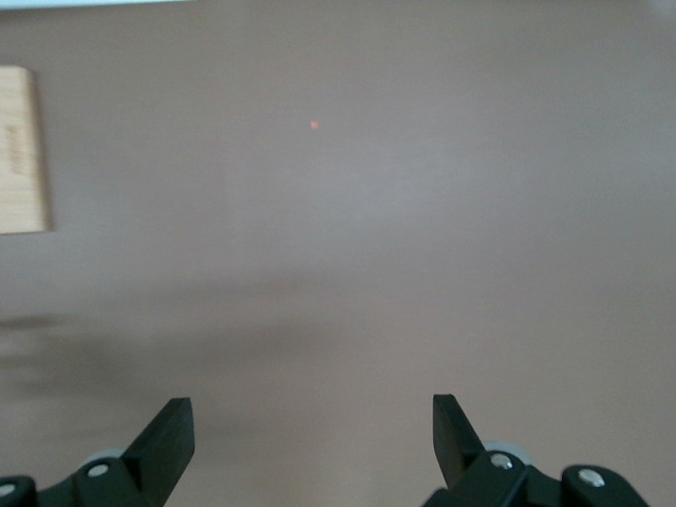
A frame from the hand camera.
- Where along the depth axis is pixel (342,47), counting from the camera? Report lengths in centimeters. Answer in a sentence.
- The range from the camera to pixel (342,47) is 61.2 cm.
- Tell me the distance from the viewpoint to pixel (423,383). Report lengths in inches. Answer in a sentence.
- The depth of pixel (423,383) is 25.7 in.
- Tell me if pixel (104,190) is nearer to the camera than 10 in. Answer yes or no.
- No
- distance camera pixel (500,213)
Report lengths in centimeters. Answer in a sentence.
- From where the picture was taken, pixel (500,213) is about 63.7 cm away.
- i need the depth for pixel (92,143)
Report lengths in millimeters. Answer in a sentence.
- The distance between the lens and pixel (92,143) is 609 mm.
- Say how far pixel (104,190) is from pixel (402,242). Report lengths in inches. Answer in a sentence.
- The distance from pixel (104,190) to pixel (402,242) is 18.2 in.
